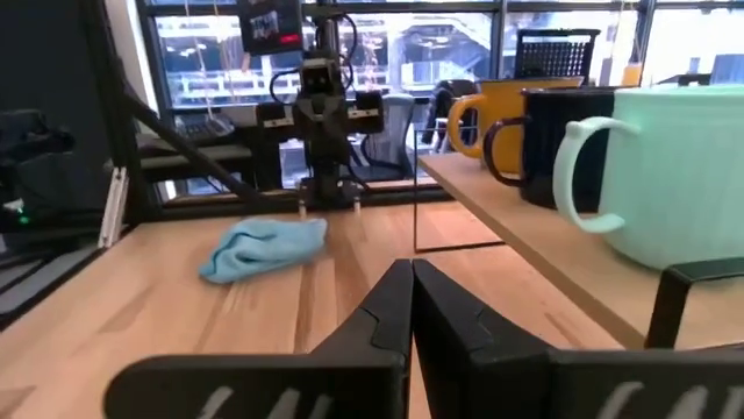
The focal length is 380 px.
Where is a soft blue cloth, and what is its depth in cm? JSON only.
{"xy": [264, 244], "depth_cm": 52.6}
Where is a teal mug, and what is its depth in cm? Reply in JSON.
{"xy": [670, 219], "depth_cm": 17.6}
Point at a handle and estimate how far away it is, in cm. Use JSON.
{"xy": [606, 222], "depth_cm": 20.0}
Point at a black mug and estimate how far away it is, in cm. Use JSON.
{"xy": [556, 106], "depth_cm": 27.0}
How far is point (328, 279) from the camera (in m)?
0.495
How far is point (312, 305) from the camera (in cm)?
44.0
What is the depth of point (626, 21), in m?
3.767
